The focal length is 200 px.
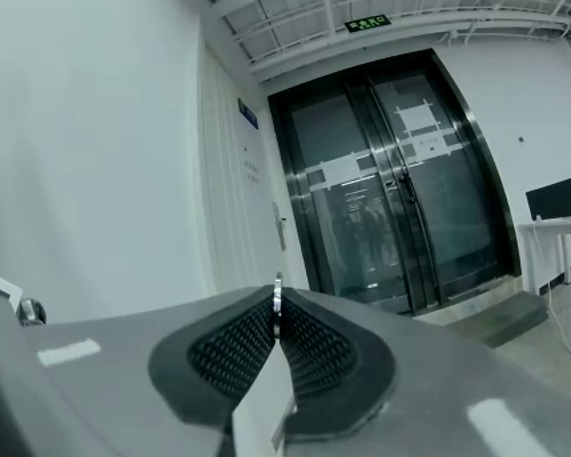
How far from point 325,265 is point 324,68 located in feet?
6.42

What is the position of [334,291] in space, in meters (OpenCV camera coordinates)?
(0.432, 0.564, 1.767)

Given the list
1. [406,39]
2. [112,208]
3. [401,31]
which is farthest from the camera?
[406,39]

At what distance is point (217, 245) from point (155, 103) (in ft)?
1.70

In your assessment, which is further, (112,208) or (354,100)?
(354,100)

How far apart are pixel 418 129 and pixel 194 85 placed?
1.86m

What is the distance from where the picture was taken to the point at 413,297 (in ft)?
5.14

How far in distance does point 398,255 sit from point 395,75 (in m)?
1.77

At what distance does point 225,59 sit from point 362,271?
1.93 metres

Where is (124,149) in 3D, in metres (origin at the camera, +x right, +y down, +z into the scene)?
(-0.375, -0.165, 0.366)

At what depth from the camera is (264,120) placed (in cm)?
152.8

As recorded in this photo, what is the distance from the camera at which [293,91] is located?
69.41 inches

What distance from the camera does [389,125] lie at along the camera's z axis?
1558mm

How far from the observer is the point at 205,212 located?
1.918ft

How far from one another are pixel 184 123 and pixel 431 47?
2468 mm

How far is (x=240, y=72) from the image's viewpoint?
122.0cm

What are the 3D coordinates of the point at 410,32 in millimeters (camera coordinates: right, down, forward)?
(1172, -1725, 1101)

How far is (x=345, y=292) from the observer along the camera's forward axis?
1744 millimetres

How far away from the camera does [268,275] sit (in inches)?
42.39

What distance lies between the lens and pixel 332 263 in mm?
1773

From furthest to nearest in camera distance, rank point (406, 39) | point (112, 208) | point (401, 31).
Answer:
point (406, 39) → point (401, 31) → point (112, 208)

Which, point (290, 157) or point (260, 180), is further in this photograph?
point (290, 157)

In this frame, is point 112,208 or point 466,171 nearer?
point 112,208
